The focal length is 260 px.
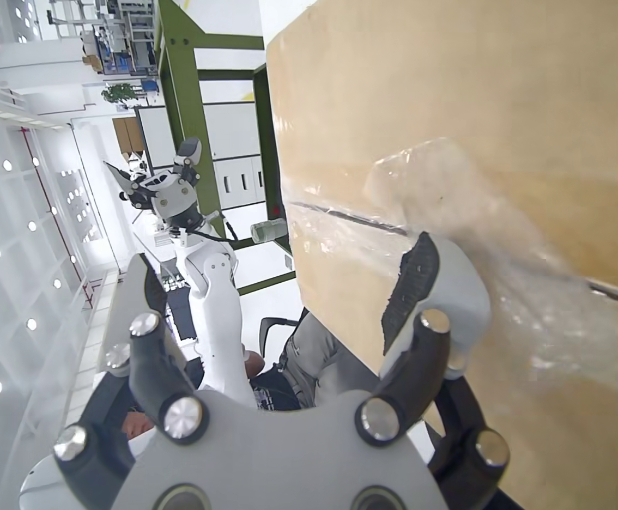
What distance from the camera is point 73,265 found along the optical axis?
17.231ft

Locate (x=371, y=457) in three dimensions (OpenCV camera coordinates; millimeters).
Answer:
(13, 41, 54)

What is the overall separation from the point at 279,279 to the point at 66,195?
21.688 feet

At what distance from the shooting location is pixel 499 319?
0.10 meters

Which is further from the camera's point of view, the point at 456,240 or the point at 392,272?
the point at 392,272

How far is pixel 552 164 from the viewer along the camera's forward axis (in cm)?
7.3

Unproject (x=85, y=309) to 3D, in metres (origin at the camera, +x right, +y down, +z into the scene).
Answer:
(-4.869, 1.204, 5.212)

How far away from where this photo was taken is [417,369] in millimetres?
70

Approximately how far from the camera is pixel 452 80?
3.41 inches

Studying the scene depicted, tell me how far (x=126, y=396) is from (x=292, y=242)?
184mm

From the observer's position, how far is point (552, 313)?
0.09 m

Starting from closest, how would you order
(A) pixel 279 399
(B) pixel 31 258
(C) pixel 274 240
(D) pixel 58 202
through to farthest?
(A) pixel 279 399 → (C) pixel 274 240 → (B) pixel 31 258 → (D) pixel 58 202

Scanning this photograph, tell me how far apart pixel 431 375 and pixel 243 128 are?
5.671ft

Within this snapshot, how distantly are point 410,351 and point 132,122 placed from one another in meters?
1.77

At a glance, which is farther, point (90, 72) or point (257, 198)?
point (90, 72)

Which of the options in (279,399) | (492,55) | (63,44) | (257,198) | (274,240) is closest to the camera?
(492,55)

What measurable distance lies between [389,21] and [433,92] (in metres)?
0.04

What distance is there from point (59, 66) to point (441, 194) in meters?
5.91

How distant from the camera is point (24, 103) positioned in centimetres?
394.6

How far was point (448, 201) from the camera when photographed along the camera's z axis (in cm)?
10.6

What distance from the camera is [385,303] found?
0.535ft

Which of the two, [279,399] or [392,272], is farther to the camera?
[279,399]

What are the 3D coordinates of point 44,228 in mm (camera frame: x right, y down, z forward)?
(-5453, -534, 4719)
